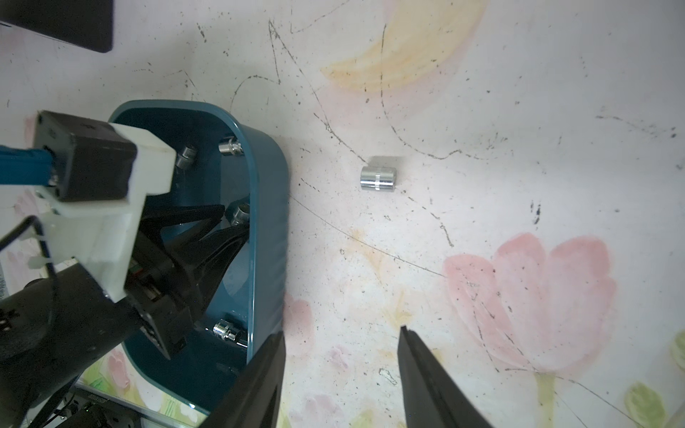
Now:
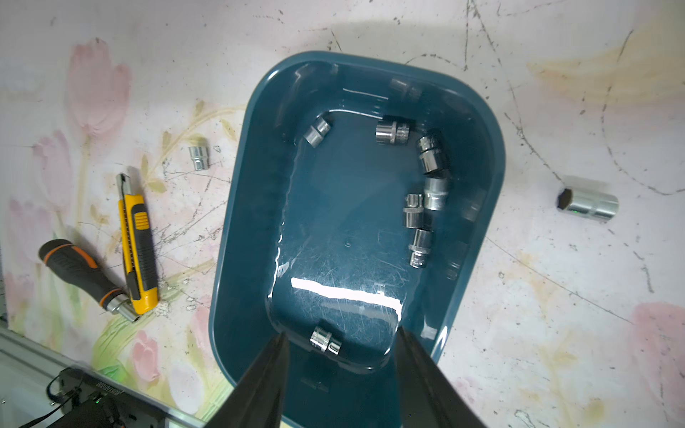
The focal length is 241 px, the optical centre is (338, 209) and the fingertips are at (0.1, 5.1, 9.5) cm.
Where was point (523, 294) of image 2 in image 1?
[361, 265]
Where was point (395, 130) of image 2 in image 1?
[230, 144]
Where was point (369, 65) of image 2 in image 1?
[159, 105]
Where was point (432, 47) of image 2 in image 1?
[253, 69]
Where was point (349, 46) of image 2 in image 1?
[199, 81]
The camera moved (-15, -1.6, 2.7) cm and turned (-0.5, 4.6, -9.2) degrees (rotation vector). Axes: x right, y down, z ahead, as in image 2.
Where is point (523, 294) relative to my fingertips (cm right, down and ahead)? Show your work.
Same point in image 1: (361, 265)
Lens distortion: small
Without the rotation = (361, 265) rotated by (0.5, -4.6, 9.2) degrees = (333, 264)
Parallax in x = 333 - 523 = -190 px
Pixels from centre = 333 - 338 = -5 px
Depth = (focal length * move right - pixels from centre * move ahead) / parallax = (241 * (-15) - (-5) * 2.7) / (-190) = (-3615 - (-13.5)) / (-190) = -3601.5 / (-190) = 19.0 cm
Right of the camera: about 14.6 cm
Down from the camera: about 6.2 cm
Offset = (right, down, depth) - fingertips = (14.6, 6.2, 19.0) - (0.1, 5.1, 9.5) = (14.5, 1.1, 9.5) cm
Would closing now pinch that exact spot? no
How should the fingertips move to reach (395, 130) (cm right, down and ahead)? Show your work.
Same point in image 1: (230, 144)
Lens distortion: small
Without the rotation = (230, 144) rotated by (0.5, -4.6, 9.2) degrees = (218, 120)
Parallax in x = 218 - 395 = -177 px
Pixels from centre = 218 - 338 = -120 px
Depth = (focal length * move right - pixels from centre * move ahead) / parallax = (241 * (-15) - (-120) * 2.7) / (-177) = (-3615 - (-324)) / (-177) = -3291 / (-177) = 18.6 cm
Right of the camera: about 4.4 cm
Down from the camera: about -5.8 cm
Offset = (right, down, depth) - fingertips = (4.4, -5.8, 18.6) - (0.1, 5.1, 9.5) = (4.3, -10.9, 9.1) cm
Would closing now pinch that exact spot? no
